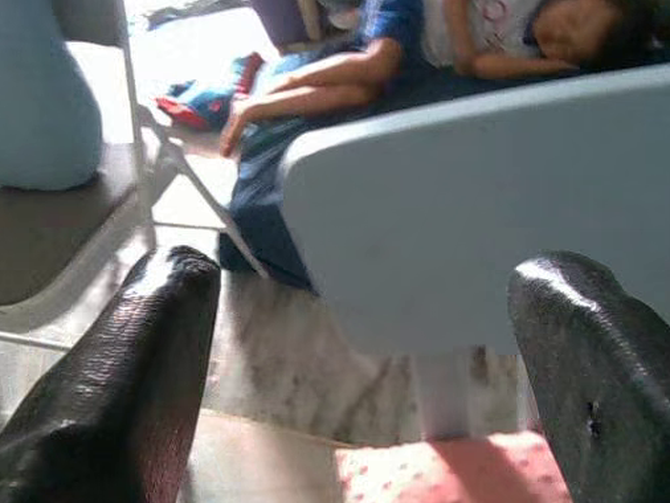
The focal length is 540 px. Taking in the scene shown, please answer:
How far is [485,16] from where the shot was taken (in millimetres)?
1041

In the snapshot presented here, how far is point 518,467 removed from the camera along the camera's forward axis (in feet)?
1.40

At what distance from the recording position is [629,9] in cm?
94.2

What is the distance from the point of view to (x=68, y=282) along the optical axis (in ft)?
2.13

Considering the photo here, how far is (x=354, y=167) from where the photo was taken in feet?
1.06

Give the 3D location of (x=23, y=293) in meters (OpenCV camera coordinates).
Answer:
(-0.370, 0.050, 0.634)

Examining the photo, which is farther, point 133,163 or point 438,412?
point 133,163

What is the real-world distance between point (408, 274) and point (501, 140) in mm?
108

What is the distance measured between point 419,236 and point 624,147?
13.1 centimetres

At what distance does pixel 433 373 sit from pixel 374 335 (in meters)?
0.07

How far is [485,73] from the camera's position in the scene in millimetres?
1046

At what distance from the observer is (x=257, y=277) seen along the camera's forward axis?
111.9cm

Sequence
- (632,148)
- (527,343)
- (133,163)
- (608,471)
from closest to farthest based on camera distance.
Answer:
(608,471), (527,343), (632,148), (133,163)

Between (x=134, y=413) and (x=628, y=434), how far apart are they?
5.7 cm

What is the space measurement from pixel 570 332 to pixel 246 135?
1.05 metres

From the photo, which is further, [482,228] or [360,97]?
[360,97]

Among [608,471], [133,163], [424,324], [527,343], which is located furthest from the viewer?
[133,163]

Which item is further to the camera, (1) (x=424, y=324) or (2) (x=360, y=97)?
(2) (x=360, y=97)

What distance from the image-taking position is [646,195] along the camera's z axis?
1.089 feet

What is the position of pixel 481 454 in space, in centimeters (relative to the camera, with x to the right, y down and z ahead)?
(12.0, 16.7, 44.2)

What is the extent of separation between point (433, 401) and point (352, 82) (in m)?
0.74

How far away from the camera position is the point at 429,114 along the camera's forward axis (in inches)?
12.47

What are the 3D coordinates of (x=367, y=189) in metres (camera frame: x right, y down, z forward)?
(0.020, -0.038, 0.333)
